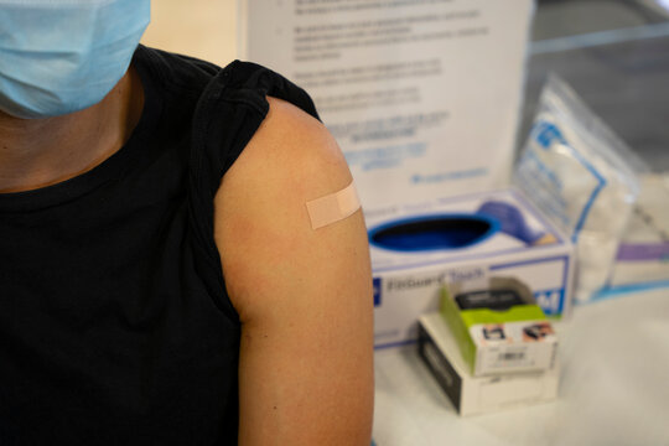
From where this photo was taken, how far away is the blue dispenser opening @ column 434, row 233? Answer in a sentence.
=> From where the picture was taken, the blue dispenser opening @ column 434, row 233 is about 1.27 metres away.
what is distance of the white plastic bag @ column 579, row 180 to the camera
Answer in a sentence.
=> The white plastic bag @ column 579, row 180 sits 1.25 metres from the camera.
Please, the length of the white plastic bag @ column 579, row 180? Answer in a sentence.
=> End to end, the white plastic bag @ column 579, row 180 spans about 0.22 metres.
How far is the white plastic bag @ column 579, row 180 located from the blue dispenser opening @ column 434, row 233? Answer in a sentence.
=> A string stretched from the white plastic bag @ column 579, row 180 to the blue dispenser opening @ column 434, row 233 would measure 0.16 metres.
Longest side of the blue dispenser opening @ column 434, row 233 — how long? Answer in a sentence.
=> The estimated length of the blue dispenser opening @ column 434, row 233 is 0.13 metres.
